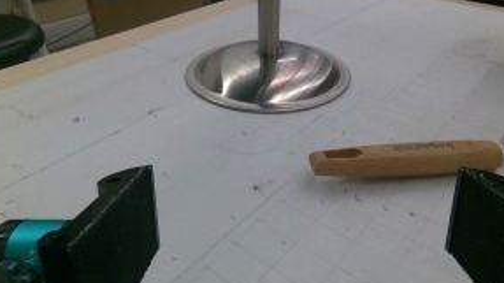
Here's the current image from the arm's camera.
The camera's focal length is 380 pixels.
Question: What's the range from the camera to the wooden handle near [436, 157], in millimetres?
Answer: about 230 millimetres

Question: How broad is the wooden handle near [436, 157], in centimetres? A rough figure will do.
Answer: about 2 centimetres

